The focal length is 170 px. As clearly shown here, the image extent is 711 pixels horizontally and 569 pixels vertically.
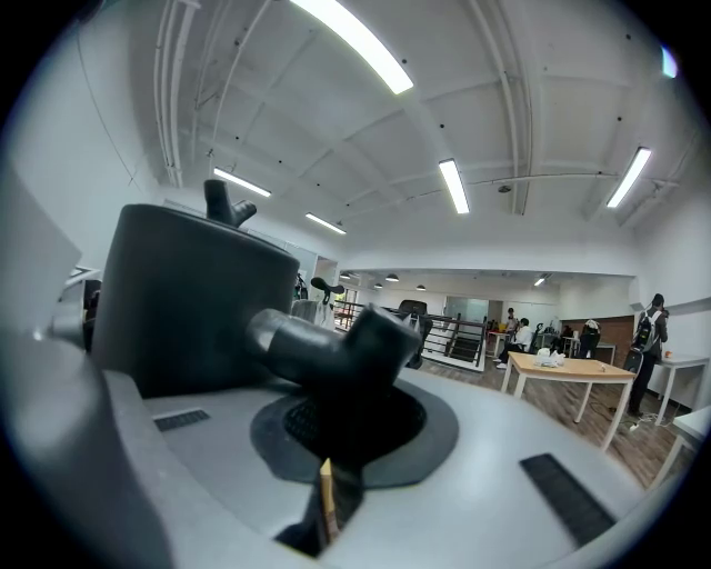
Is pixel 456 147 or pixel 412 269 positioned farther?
pixel 412 269

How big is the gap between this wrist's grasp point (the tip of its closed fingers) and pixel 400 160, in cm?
392.4

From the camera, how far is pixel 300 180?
411.2 cm

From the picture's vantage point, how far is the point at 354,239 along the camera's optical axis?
21.383ft

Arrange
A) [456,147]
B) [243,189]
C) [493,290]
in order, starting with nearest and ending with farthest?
[456,147] < [243,189] < [493,290]

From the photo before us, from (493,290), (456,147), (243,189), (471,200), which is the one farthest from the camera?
(493,290)

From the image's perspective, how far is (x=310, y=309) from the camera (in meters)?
1.522

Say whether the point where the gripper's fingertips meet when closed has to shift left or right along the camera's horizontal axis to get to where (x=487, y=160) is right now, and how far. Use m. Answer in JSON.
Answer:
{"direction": "right", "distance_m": 2.368}

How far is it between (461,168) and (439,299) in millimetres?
4524

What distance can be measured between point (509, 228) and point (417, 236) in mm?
2489

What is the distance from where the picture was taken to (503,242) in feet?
10.337

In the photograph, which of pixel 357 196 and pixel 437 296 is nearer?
pixel 357 196

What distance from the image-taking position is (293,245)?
5.466 metres

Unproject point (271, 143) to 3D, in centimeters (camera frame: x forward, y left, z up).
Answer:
(286.7, 187.1, 300.5)

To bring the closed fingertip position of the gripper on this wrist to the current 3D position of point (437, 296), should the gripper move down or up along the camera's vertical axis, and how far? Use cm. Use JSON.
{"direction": "down", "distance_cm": 56.3}

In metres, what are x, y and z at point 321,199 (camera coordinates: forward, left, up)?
(4.916, 1.091, 2.527)

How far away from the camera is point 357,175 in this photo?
12.094 ft

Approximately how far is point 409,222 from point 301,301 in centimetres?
458.0

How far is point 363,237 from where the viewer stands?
20.387 ft

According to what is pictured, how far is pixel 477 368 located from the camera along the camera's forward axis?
2.977m

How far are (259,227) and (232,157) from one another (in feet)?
7.008

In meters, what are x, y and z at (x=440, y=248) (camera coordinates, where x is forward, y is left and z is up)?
(4.245, -2.287, 0.858)

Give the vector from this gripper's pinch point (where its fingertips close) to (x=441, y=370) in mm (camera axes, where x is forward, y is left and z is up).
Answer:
(2951, -1799, -1857)

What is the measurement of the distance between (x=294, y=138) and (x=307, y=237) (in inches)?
132.85

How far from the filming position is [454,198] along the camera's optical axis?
2365mm

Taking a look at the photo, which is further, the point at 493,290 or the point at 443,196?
the point at 493,290

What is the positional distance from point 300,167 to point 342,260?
393.1 centimetres
